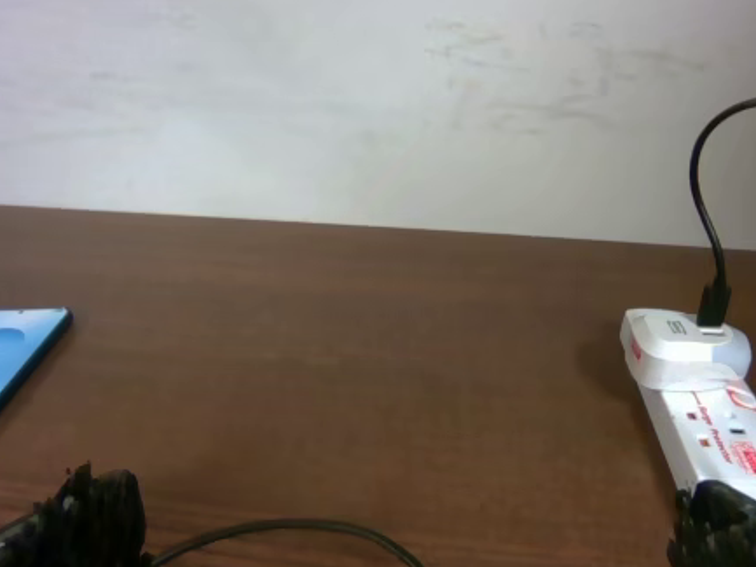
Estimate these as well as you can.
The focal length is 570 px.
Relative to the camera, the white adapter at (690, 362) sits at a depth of 34.3 cm.
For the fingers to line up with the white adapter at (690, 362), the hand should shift 16.3 cm right.
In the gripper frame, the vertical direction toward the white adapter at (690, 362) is down.
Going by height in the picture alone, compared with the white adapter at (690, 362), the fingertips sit lower.
